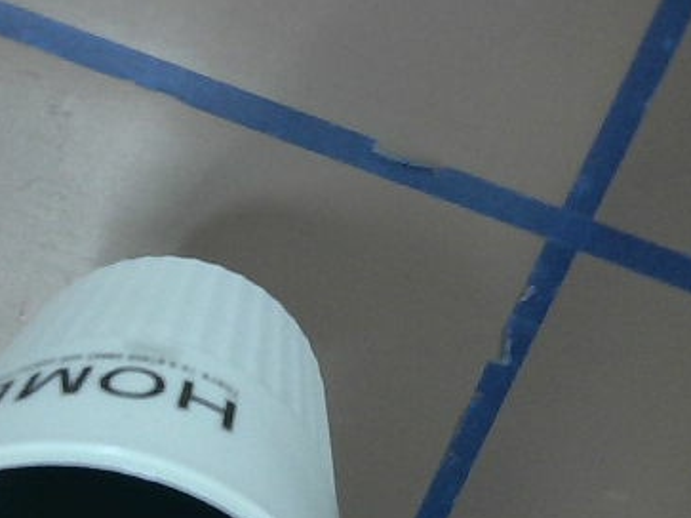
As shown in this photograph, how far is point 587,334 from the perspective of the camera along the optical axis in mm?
284

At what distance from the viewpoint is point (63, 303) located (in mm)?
186

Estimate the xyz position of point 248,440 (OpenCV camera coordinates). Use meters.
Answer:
(-0.016, 0.030, 0.145)

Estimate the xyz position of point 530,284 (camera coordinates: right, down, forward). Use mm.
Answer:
(57, 8, 281)

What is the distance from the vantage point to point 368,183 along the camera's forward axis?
0.900 ft

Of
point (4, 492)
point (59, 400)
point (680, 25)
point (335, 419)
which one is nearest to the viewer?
point (59, 400)

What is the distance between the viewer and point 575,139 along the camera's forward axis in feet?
0.890

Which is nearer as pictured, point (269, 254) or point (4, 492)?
point (4, 492)

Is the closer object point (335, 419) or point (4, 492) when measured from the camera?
point (4, 492)

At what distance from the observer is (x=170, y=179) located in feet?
0.901

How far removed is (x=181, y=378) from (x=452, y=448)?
16.1 centimetres

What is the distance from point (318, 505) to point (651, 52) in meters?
0.179

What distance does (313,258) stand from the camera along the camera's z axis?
0.279 meters

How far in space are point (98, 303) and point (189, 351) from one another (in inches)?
1.15

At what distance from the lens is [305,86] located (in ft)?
0.880

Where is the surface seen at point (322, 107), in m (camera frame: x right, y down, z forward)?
(-0.007, -0.046, 0.269)

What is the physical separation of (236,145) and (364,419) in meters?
0.098

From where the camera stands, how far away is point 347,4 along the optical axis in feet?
0.863

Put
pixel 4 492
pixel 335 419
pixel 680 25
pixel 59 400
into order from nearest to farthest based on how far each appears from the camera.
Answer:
pixel 59 400, pixel 4 492, pixel 680 25, pixel 335 419

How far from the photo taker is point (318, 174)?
0.274 meters

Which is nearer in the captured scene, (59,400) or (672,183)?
(59,400)

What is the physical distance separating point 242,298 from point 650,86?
144 mm

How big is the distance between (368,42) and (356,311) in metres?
0.083
